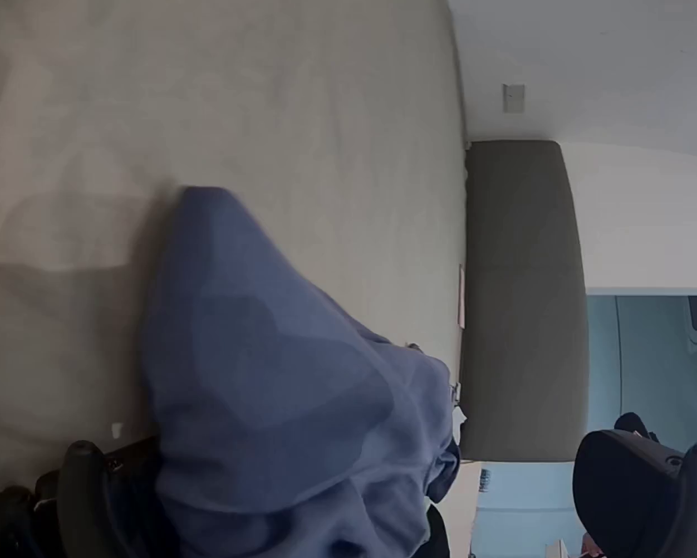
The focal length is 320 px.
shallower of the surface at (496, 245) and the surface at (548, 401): the surface at (548, 401)
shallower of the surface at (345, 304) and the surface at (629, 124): the surface at (345, 304)
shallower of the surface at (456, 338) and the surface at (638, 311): the surface at (456, 338)
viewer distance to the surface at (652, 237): 98cm
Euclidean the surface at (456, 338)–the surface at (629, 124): 143cm
